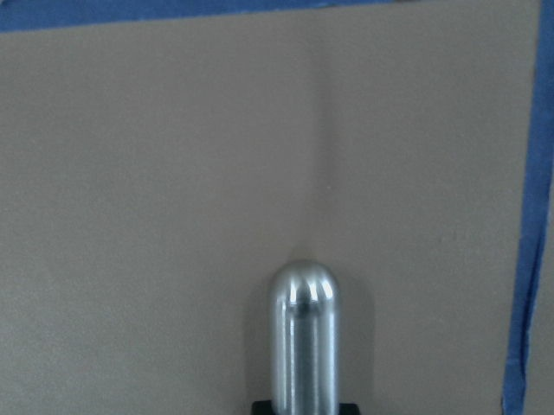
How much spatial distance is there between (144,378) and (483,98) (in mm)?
159

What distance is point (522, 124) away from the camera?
13.4 centimetres

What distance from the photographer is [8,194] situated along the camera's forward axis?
0.135 meters

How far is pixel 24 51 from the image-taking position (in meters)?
0.123

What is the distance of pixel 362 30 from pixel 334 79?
16mm

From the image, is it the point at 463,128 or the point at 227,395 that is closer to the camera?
the point at 463,128

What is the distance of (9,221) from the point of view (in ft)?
0.452

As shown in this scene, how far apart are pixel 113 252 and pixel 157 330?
34mm

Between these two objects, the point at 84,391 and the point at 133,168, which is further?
the point at 84,391

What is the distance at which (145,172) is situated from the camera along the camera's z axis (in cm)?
13.4

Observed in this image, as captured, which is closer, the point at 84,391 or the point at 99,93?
the point at 99,93

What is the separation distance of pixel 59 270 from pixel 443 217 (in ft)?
0.451

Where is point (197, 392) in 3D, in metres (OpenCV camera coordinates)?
(-0.032, 0.073, 0.160)

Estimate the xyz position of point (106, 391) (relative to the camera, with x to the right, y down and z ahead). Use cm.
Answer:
(-6.8, 7.2, 15.8)

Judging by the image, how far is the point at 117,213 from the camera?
138 mm

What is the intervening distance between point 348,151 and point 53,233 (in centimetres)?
10.5

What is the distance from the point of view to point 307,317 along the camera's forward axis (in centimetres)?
14.0

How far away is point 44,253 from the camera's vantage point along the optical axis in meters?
0.141

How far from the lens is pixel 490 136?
0.441 feet

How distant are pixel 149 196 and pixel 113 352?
0.210 feet

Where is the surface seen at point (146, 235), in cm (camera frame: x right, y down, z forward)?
(-4.6, 0.9, 14.1)
